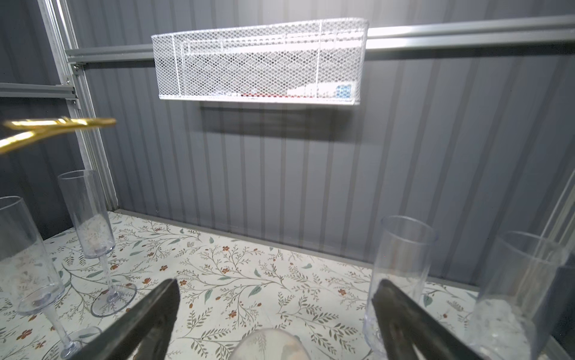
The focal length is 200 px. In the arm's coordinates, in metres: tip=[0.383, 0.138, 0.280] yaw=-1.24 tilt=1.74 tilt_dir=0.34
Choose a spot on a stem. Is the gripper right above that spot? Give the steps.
Stem: at (102, 258)
Going straight down, the gripper lands: below the picture
Offset right in the picture ≈ -0.311 m
Offset up in the picture ≈ 0.240 m
Picture right, in the arm's axes = (cos(yaw), sin(yaw)) = (cos(-1.24), sin(-1.24)) = (0.325, -0.946)
Picture up, in the arm's axes = (-sin(yaw), cos(yaw)) = (0.946, 0.325)
Move = offset right × picture right + offset up × picture up = -0.311 × (0.325, -0.946) + 0.240 × (0.946, 0.325) = (0.126, 0.372) m
Goal = tip + move = (0.383, 0.138) + (0.126, 0.372) = (0.509, 0.510) m
Length of the move = √(0.126² + 0.372²) = 0.393 m
Lined up (within 0.02 m)? 0.393 ≥ 0.02, so no
